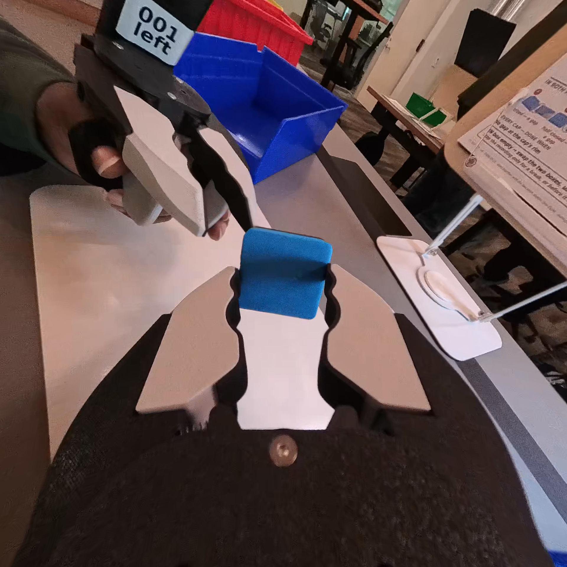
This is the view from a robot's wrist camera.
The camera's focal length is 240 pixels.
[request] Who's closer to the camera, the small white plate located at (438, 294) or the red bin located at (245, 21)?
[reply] The small white plate.
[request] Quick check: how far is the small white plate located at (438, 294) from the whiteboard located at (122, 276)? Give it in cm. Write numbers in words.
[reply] Forty-two centimetres.
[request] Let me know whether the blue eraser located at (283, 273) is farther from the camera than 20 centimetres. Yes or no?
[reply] No.
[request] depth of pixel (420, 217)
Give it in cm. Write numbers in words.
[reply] One hundred thirty-three centimetres.
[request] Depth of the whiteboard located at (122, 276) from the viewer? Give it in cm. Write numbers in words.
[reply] Twenty-one centimetres.
